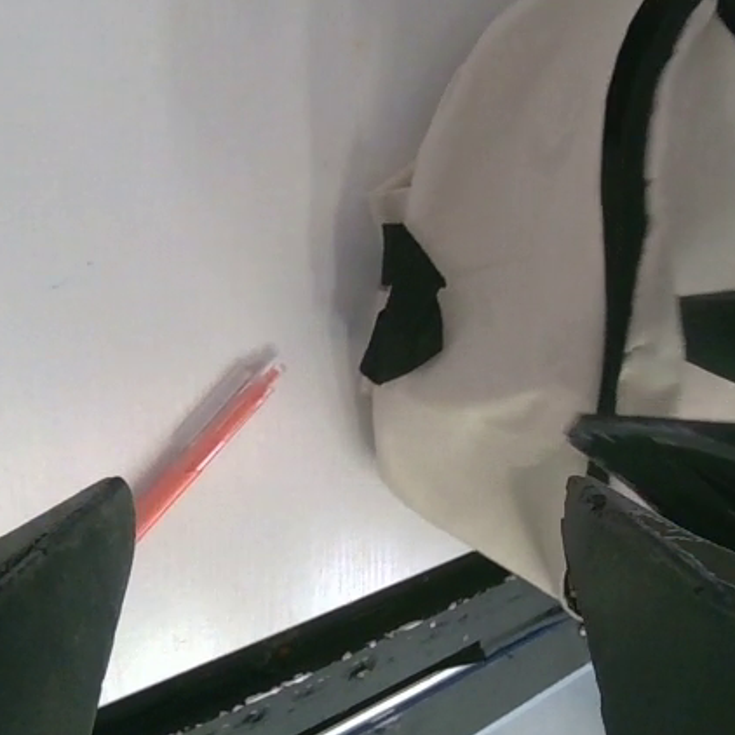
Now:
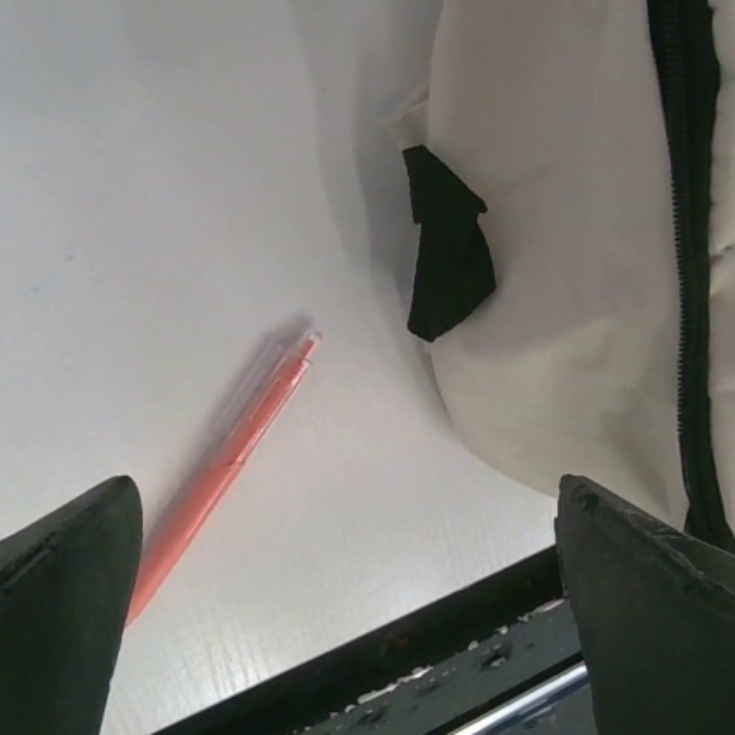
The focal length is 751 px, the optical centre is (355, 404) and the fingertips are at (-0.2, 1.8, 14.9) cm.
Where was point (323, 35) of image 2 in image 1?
[334, 117]
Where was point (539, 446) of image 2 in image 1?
[448, 486]
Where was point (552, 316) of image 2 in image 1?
[490, 381]
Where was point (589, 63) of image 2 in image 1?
[546, 190]
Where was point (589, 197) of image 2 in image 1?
[534, 293]
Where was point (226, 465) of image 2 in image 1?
[186, 471]
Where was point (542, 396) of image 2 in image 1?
[466, 444]
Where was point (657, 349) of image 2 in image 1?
[576, 419]
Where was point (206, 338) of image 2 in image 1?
[189, 354]
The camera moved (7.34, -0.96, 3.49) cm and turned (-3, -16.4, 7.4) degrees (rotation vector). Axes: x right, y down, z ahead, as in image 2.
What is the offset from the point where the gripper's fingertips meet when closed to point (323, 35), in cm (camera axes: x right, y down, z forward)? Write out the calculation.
Match in image 1: (334, 117)
Lens distortion: small
Without the rotation = (334, 117) rotated by (3, 16.4, -7.4) degrees = (513, 53)
Parallax in x = 513 - 323 = 190 px
Pixels from centre = 513 - 355 = 158 px
Depth = (focal length * move right - pixels from centre * move ahead) / parallax = (751 * 7.34 - 158 * 3.49) / 190 = (5512.34 - 551.42) / 190 = 4960.92 / 190 = 26.1 cm
Right of the camera = (x - centre x) * depth / focal length = (323 - 355) * 26.1 / 751 = -1.1 cm
Down from the camera = (y - centre y) * depth / focal length = (35 - 404) * 26.1 / 751 = -12.8 cm
Offset = (right, down, depth) - fingertips = (-1.1, -12.8, 26.1) - (-0.2, 1.8, 14.9) = (-0.9, -14.6, 11.2) cm
Between the fingers? no
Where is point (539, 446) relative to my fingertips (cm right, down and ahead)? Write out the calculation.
Match in image 1: (448, 486)
Lens distortion: small
Without the rotation = (448, 486) rotated by (3, 16.4, -7.4) degrees = (688, 423)
Parallax in x = 688 - 539 = 149 px
Pixels from centre = 688 - 355 = 333 px
Depth = (focal length * move right - pixels from centre * move ahead) / parallax = (751 * 7.34 - 333 * 3.49) / 149 = (5512.34 - 1162.17) / 149 = 4350.17 / 149 = 29.2 cm
Right of the camera = (x - centre x) * depth / focal length = (539 - 355) * 29.2 / 751 = 7.2 cm
Down from the camera = (y - centre y) * depth / focal length = (446 - 404) * 29.2 / 751 = 1.6 cm
Offset = (right, down, depth) - fingertips = (7.2, 1.6, 29.2) - (-0.2, 1.8, 14.9) = (7.4, -0.2, 14.3) cm
Between the fingers? no
